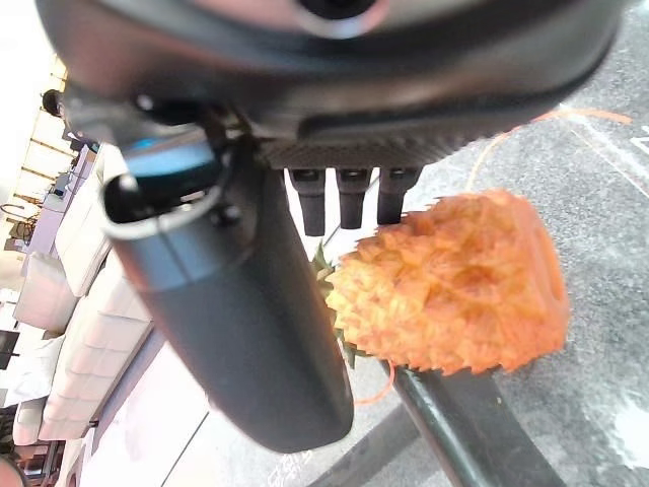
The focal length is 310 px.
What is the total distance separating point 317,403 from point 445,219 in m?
0.084

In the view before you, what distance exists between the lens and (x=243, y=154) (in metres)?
0.058

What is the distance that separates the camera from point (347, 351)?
13.4 cm

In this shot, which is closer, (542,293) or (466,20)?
(466,20)

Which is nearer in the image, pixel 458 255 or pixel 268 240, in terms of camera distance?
pixel 268 240

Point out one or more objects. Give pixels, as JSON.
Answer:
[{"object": "pineapple", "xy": [456, 284]}]

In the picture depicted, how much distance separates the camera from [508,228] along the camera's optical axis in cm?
11.1

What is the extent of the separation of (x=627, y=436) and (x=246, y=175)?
27.4cm

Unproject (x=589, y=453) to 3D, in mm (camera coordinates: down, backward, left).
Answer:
(130, -196, -171)

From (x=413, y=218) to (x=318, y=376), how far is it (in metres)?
0.079

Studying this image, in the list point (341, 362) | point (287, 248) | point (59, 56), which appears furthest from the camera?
point (341, 362)

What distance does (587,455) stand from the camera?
0.646 feet

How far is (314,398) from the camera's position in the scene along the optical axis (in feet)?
0.261

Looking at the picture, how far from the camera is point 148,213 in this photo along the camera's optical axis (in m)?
0.056

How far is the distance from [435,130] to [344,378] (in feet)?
0.235

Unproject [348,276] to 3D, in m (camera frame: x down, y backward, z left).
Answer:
(0.009, -0.121, -0.009)

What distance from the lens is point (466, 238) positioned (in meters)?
0.116

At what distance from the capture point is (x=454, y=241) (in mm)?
117
